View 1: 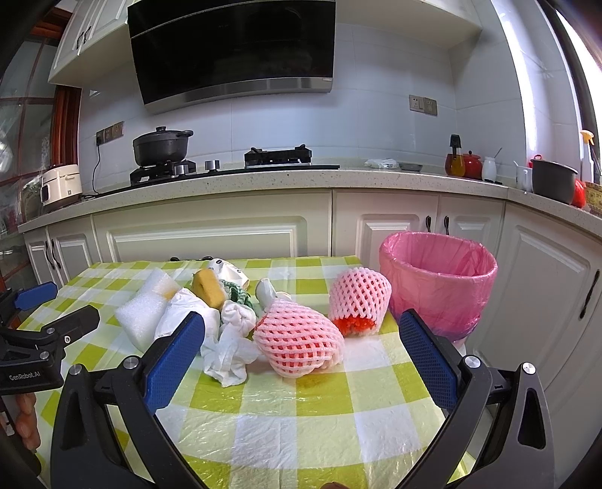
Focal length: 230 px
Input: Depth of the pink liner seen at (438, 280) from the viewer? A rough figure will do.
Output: Around 292 mm
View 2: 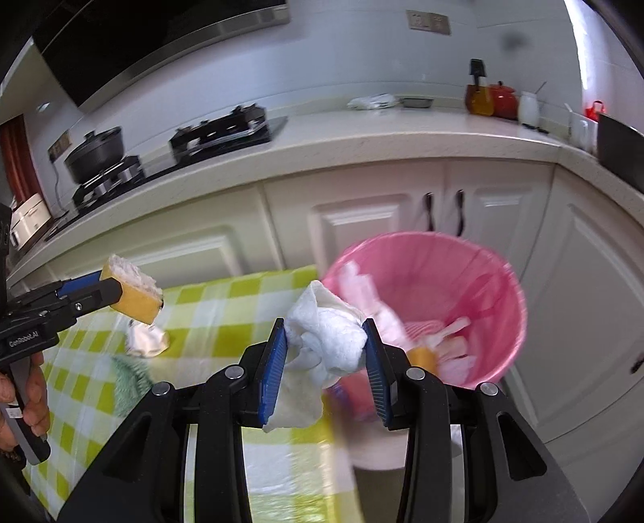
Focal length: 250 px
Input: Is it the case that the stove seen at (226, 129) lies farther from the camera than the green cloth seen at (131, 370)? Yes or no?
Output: Yes
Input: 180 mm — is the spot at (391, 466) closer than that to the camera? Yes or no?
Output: No
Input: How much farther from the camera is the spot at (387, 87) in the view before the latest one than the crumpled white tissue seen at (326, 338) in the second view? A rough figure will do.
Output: 786 mm
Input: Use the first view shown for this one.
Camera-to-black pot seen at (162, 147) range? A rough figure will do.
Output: Around 648 mm
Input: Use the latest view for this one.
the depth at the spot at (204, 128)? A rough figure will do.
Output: Around 446 mm
